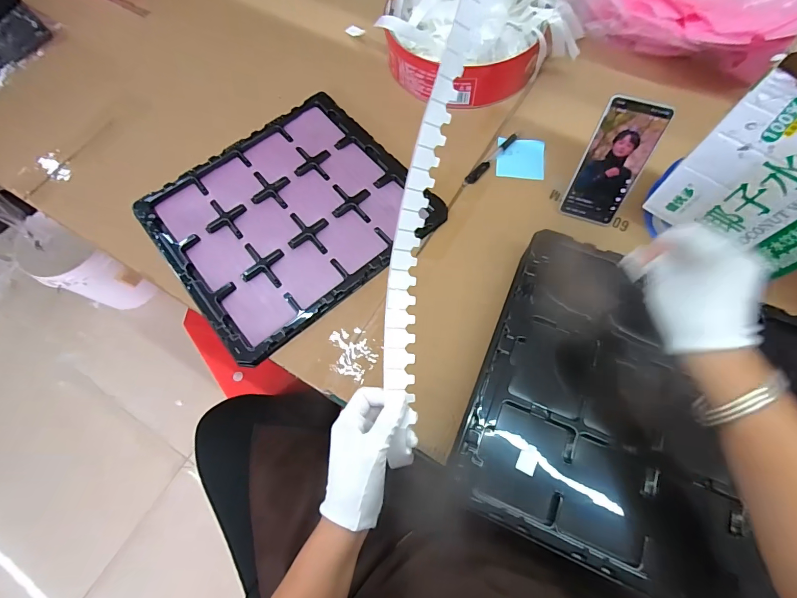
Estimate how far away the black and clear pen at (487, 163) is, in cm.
62.0
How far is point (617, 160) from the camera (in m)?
0.517
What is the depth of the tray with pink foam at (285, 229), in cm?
59.1
